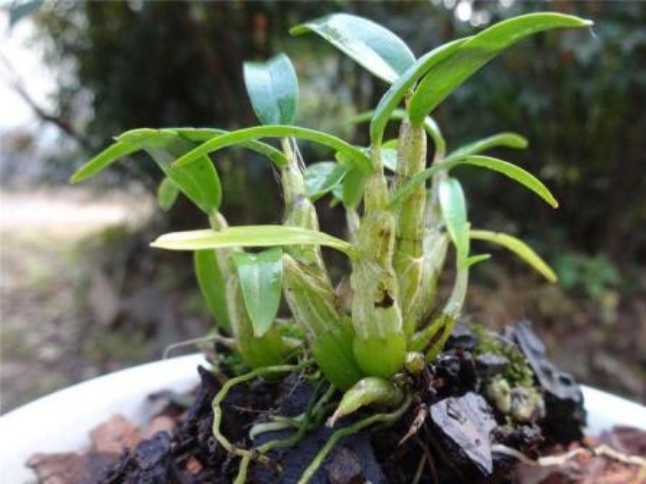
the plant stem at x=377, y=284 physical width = 1.0cm
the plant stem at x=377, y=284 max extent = 5.2cm
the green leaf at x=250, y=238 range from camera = 21.2cm
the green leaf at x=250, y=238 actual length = 4.2cm
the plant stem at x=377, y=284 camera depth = 22.7cm
